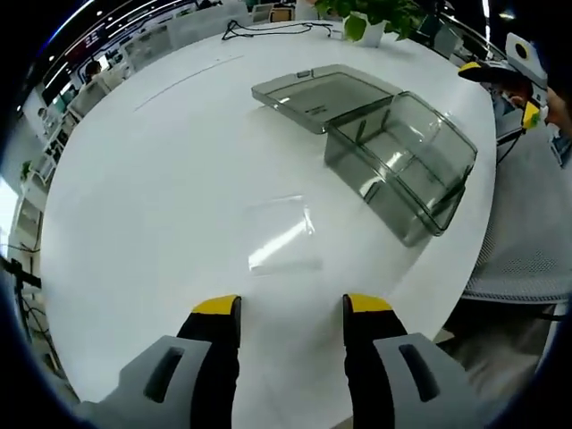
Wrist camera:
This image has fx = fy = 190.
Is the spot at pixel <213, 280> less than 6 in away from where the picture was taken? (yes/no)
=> yes
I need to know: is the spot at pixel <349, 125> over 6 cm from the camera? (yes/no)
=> yes
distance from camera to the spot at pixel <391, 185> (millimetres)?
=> 107
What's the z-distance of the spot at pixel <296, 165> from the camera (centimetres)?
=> 16.6
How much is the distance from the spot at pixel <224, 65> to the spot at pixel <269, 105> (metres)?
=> 0.265
